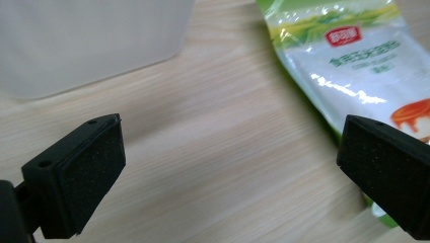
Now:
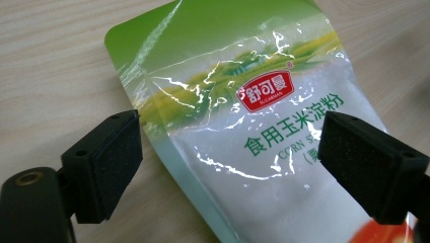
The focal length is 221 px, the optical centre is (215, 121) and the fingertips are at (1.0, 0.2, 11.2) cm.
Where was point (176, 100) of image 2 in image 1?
[290, 31]
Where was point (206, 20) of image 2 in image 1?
out of view
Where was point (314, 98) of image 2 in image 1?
[377, 43]
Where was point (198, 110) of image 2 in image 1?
[301, 40]
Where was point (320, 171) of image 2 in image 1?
[380, 77]
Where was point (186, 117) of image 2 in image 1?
[294, 41]
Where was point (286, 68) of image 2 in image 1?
[357, 25]
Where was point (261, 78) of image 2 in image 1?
[339, 28]
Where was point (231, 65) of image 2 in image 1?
[322, 17]
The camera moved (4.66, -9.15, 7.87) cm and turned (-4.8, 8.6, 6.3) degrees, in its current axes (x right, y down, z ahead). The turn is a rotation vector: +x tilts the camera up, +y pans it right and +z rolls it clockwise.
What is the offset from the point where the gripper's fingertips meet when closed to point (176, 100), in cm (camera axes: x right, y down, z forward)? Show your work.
Match in image 1: (290, 31)
Lens distortion: small
With the camera's turn undone = (290, 31) rotated by (4.8, -8.6, -6.3) degrees = (246, 6)
Shift in y = 6 - 100 = -94 px
Pixels from centre = 6 - 121 = -115 px
Depth = (focal length * move down - pixels from centre * move ahead) / shift = (221 * (-9.15) - (-115) * 7.87) / (-94) = (-2022.15 - (-905.05)) / (-94) = -1117.1 / (-94) = 11.9 cm
Right of the camera = (x - centre x) * depth / focal length = (176 - 215) * 11.9 / 221 = -2.1 cm
Down from the camera = (y - centre y) * depth / focal length = (100 - 121) * 11.9 / 221 = -1.1 cm
From the fingertips = (right, down, depth) - fingertips = (-2.1, -1.1, 11.9) - (1.0, 0.2, 11.2) = (-3.1, -1.3, 0.7) cm
Between the fingers? maybe
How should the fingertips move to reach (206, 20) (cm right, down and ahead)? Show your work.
Match in image 1: out of view, so can't triangulate
Depth by eye: about 13.5 cm
Right of the camera = (x - centre x) * depth / focal length = (206 - 215) * 13.5 / 221 = -0.5 cm
Down from the camera = (y - centre y) * depth / focal length = (20 - 121) * 13.5 / 221 = -6.2 cm
From the fingertips = (right, down, depth) - fingertips = (-0.5, -6.2, 13.5) - (1.0, 0.2, 11.2) = (-1.5, -6.4, 2.3) cm
Between the fingers? no
